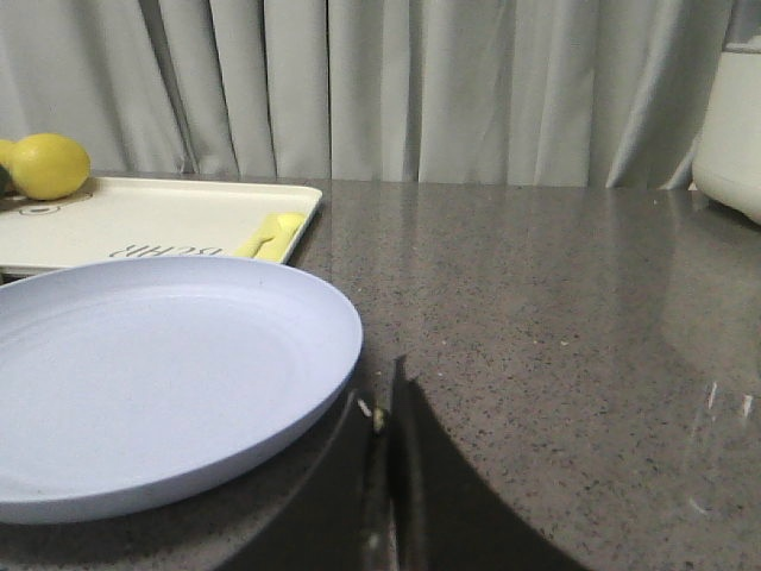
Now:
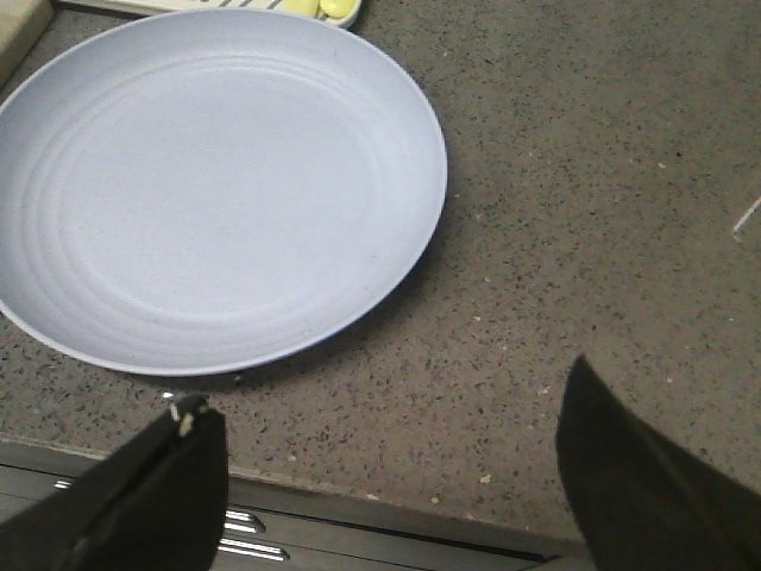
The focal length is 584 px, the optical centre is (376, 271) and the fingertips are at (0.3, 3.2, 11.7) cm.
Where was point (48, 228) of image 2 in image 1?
out of view
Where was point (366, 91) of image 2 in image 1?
[290, 303]
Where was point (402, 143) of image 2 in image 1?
[322, 334]
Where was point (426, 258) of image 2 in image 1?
[339, 408]
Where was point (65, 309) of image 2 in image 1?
out of view
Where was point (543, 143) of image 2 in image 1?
[454, 335]
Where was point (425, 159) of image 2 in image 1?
[343, 342]
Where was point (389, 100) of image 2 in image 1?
[310, 305]
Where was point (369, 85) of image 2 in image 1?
[292, 298]
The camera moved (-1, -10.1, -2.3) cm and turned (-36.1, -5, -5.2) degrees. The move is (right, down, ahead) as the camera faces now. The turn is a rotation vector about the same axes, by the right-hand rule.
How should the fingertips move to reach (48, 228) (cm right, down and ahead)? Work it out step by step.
In image 1: out of view, so can't triangulate
Depth by eye: about 28.9 cm
Right of the camera = (x - centre x) * depth / focal length = (48 - 376) * 28.9 / 584 = -16.2 cm
Down from the camera = (y - centre y) * depth / focal length = (228 - 271) * 28.9 / 584 = -2.1 cm
From the fingertips = (right, down, depth) - fingertips = (-16.2, -2.1, 28.9) - (0.3, 3.2, 11.7) = (-16.5, -5.3, 17.2) cm
Would closing now pinch that exact spot? no
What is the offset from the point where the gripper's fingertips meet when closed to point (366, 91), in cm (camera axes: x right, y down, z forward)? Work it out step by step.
In image 1: (290, 303)
Lens distortion: small
With the camera's turn undone = (290, 303) rotated by (36.1, 5, 5.2) degrees = (348, -113)
Disparity in y = -113 - 91 = -204 px
Pixels from centre = -113 - 271 = -384 px
Depth = (focal length * move down - pixels from centre * move ahead) / disparity = (584 * (-10.1) - (-384) * (-2.3)) / (-204) = (-5898.4 - 883.2) / (-204) = -6781.6 / (-204) = 33.2 cm
Right of the camera = (x - centre x) * depth / focal length = (366 - 376) * 33.2 / 584 = -0.6 cm
Down from the camera = (y - centre y) * depth / focal length = (91 - 271) * 33.2 / 584 = -10.2 cm
From the fingertips = (right, down, depth) - fingertips = (-0.6, -10.2, 33.2) - (0.3, 3.2, 11.7) = (-0.9, -13.4, 21.5) cm
Would closing now pinch that exact spot? no
